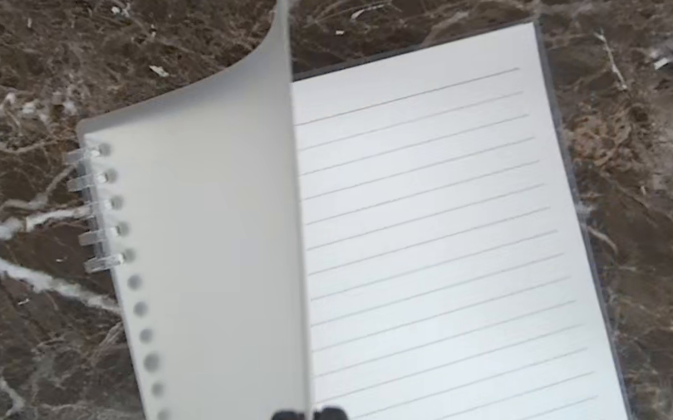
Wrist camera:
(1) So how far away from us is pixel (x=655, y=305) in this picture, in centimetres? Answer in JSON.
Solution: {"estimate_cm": 24.2}
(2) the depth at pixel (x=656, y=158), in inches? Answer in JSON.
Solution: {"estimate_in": 9.3}
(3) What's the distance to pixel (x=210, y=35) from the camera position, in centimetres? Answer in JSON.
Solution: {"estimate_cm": 21.1}
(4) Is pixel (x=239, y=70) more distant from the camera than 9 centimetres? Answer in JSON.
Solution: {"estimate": true}
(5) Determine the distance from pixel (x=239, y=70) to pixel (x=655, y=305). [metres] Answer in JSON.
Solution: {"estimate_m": 0.190}
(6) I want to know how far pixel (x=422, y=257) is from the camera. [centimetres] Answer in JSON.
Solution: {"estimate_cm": 22.7}
